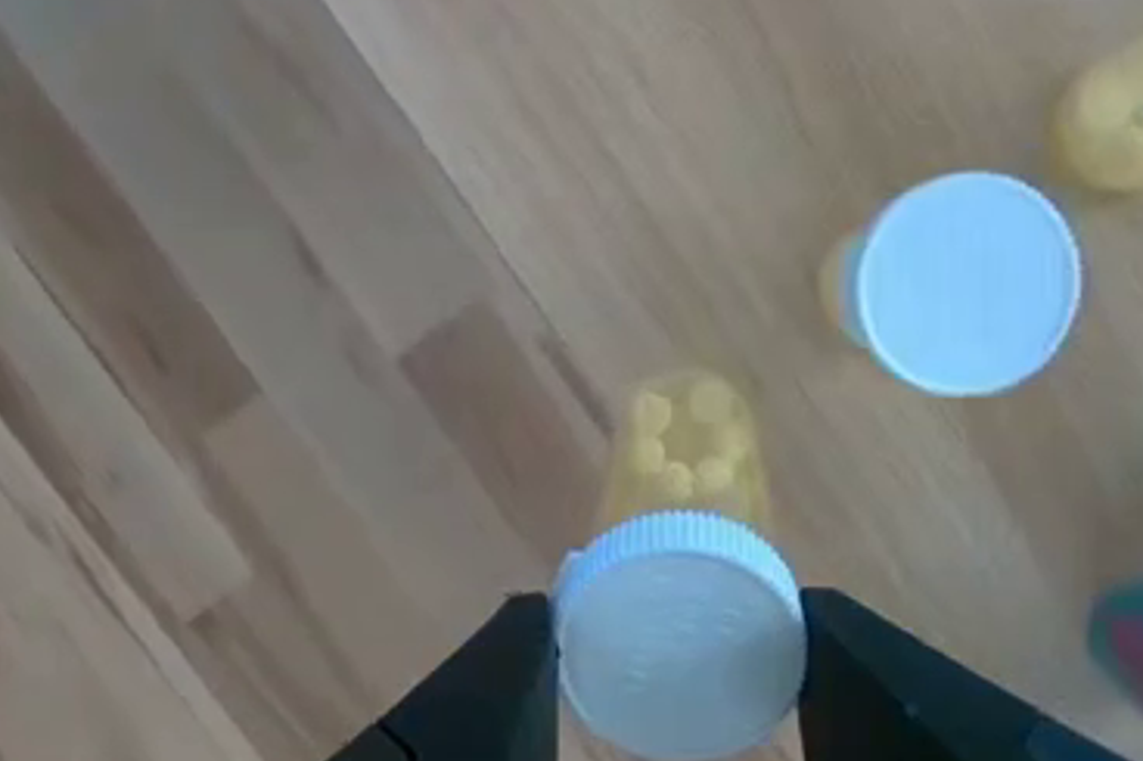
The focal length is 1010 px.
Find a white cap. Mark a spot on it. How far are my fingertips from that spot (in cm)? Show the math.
Where the fingertips would meet: at (691, 634), depth: about 10.9 cm
White cap: at (678, 619), depth: about 9.9 cm
Ahead = object depth - fingertip depth = 9.9 - 10.9 = -1.0 cm
Right of the fingertips: about -0.2 cm
Down from the fingertips: about -0.3 cm
Straight-line distance = sqrt(ahead^2 + right^2 + down^2) = sqrt((-1.0)^2 + (-0.2)^2 + (-0.3)^2) = 1.1 cm
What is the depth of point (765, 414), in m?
0.18
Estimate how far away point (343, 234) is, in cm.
33.1
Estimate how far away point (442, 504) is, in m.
0.34
